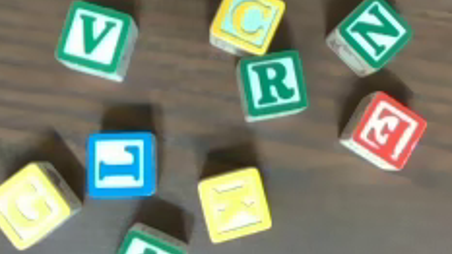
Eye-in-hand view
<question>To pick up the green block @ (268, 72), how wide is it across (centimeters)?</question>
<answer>Approximately 3.2 centimeters</answer>
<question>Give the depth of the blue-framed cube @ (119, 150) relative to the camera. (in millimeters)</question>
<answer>Approximately 300 millimeters</answer>
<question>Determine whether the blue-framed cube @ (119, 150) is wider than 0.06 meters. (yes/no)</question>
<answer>No</answer>
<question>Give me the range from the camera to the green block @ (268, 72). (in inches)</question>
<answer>Approximately 12.3 inches</answer>
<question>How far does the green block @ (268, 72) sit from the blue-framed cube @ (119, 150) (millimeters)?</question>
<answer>Approximately 81 millimeters</answer>
